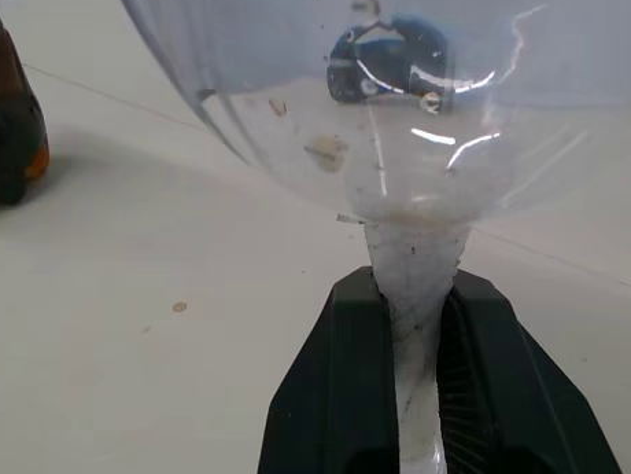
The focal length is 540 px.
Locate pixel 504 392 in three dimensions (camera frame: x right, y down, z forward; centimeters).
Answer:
(2.2, 1.8, 6.3)

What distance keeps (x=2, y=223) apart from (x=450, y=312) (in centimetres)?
22.2

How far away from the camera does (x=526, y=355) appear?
0.067 meters

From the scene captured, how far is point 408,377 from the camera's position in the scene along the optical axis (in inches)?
3.30

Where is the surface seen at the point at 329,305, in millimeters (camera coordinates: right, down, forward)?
(2, 10, 79)

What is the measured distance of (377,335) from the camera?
0.071 meters

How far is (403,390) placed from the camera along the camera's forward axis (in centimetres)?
8.5

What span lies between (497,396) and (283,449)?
2.6cm

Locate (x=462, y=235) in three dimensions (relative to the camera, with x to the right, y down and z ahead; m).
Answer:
(0.021, 0.000, 0.076)

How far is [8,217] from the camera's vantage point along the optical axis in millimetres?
239

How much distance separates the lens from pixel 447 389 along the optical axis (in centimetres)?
7.6

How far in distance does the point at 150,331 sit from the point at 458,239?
0.131 m

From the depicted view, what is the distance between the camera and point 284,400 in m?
0.065

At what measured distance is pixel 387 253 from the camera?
0.075 metres

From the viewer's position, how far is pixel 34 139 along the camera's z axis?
9.48 inches

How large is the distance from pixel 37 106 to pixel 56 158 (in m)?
0.035
